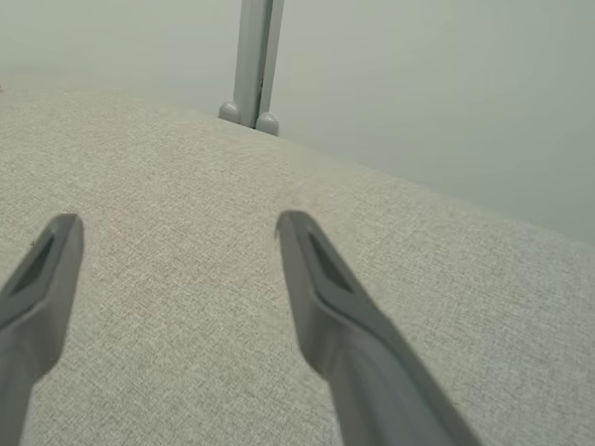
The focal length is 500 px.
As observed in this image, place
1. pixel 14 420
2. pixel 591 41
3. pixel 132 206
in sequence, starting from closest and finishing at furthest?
pixel 14 420 → pixel 132 206 → pixel 591 41

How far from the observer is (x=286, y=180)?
1.218 feet

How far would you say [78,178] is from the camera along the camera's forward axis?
32.2 cm

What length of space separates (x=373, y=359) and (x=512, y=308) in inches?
9.36

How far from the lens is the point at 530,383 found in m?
0.25

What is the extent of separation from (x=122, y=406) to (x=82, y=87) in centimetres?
39.9

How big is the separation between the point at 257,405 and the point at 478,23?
1.758 feet

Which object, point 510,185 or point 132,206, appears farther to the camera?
point 510,185

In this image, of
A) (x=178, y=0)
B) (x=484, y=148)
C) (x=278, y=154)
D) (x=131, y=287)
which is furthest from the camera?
(x=178, y=0)

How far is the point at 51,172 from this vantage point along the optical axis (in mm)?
324

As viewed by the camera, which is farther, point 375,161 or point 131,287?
point 375,161

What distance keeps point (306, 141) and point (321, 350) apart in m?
0.70

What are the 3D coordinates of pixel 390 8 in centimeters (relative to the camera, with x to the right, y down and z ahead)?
(11.1, -26.1, 63.6)

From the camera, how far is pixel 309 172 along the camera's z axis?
39.3cm

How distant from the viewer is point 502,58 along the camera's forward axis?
60.9 cm

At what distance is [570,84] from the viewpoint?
593 millimetres

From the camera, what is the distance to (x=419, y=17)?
627mm

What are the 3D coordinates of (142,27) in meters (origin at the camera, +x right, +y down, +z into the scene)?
(-0.265, -0.344, 0.822)

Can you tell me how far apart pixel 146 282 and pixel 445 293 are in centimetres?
15.6

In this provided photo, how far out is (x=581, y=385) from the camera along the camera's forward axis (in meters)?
0.26

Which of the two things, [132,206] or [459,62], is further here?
[459,62]

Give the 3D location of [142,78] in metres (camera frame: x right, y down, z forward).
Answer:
(-0.280, -0.268, 0.873)

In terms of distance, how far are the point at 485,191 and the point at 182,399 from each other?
56.4 centimetres
